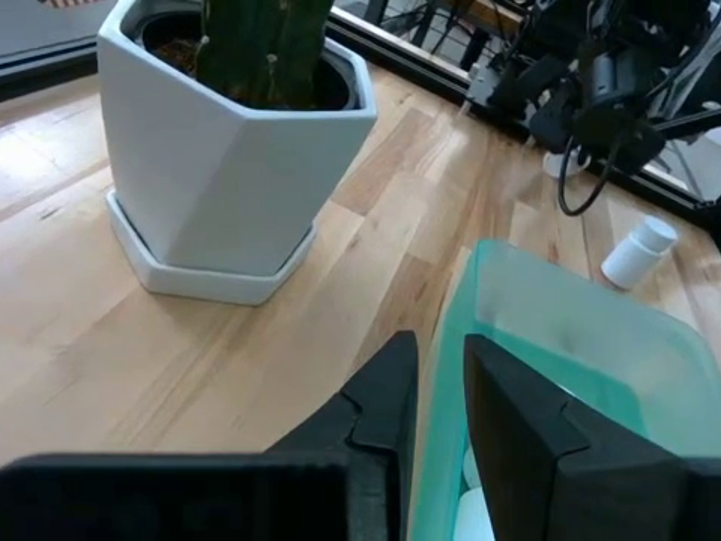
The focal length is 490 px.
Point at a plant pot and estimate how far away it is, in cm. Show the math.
Location: (229, 170)
Endpoints: (105, 127), (331, 191)
Size in pixels = √((331 − 105)² + (191 − 127)²) = 235 px
Real size ≈ 11.4 cm
Depth = focal length × real size / size in pixels = 490 × 11.4 / 235 = 23.8 cm
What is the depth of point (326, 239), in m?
0.384
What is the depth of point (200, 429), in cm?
24.0
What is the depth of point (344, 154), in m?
0.254
